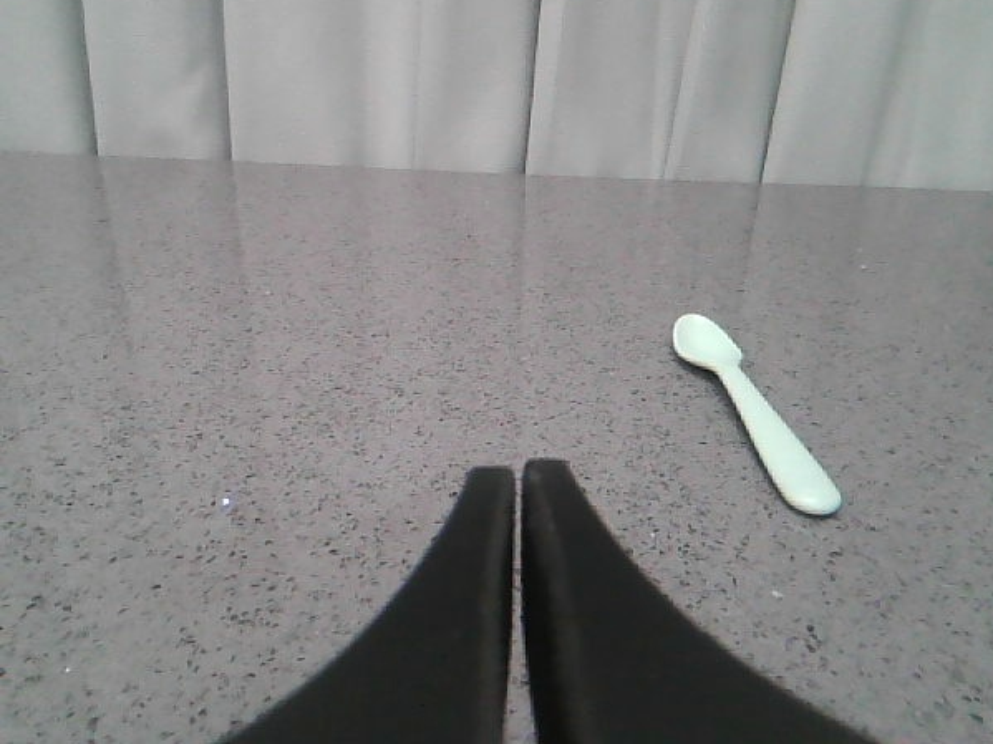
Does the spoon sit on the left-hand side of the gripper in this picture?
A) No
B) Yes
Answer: A
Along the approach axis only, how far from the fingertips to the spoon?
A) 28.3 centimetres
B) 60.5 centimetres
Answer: A
